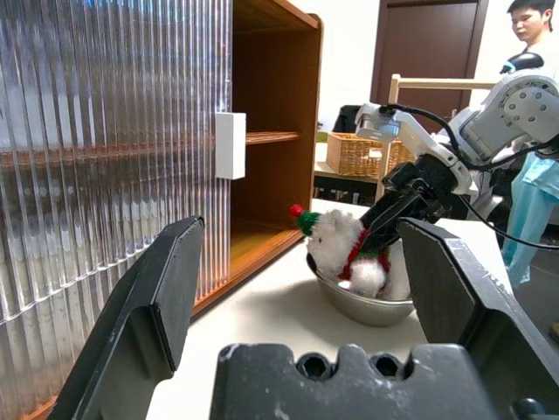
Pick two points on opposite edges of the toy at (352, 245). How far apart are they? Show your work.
Actual size: about 5.9 cm
Edges: (336, 277), (363, 226)
Size in pixels = sqrt((363 - 336)^2 + (277 - 226)^2) = 58 px
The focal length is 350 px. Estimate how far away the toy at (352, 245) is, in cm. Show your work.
Distance = focal length * actual size / size in pixels = 350 * 5.9 / 58 = 35.6 cm
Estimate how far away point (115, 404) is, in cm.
6.2
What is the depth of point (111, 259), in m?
0.238
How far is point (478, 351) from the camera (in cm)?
7.2
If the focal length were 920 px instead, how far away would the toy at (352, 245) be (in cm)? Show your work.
Distance = focal length * actual size / size in pixels = 920 * 5.9 / 58 = 93.6 cm
